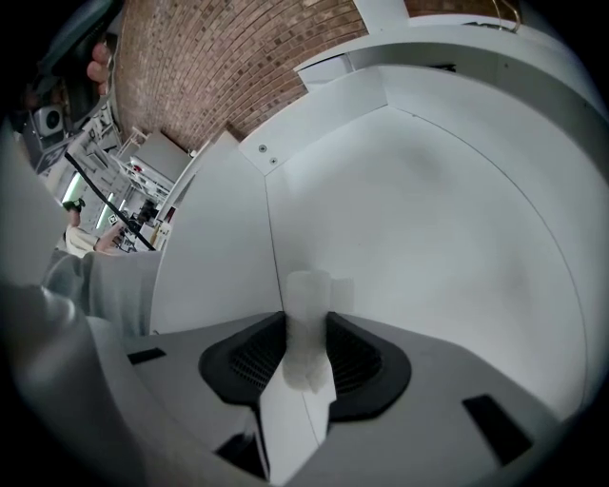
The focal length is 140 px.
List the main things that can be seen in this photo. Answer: Gripper with black pads, pale cylindrical object, white panels, brick surface, cluttered background
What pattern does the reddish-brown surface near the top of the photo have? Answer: It has a brick pattern with rows of rectangular bricks and paler lines between them.
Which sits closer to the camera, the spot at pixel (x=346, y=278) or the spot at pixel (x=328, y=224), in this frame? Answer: In this photo, of the spot at pixel (x=346, y=278) and the spot at pixel (x=328, y=224), the one closer to the camera is the spot at pixel (x=346, y=278).
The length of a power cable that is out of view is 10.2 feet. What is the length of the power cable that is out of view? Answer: The power cable is 10.2 feet long.
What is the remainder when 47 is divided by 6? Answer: The remainder is 5.
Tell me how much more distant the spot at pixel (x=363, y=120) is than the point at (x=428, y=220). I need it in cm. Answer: Seen from the camera, the spot at pixel (x=363, y=120) lies further off than the point at (x=428, y=220) by about 9.0 cm.
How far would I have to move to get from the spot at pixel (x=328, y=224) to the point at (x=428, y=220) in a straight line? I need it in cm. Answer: Straight-line distance, the spot at pixel (x=328, y=224) to the point at (x=428, y=220): 10.1 cm.
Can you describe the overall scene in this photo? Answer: A wide-angle view shows a gripper with black ribbed pads around a pale, whitish cylindrical object. Smooth white panels fill much of the view in front of it. A brick surface and a cluttered room area appear towards the top and left.
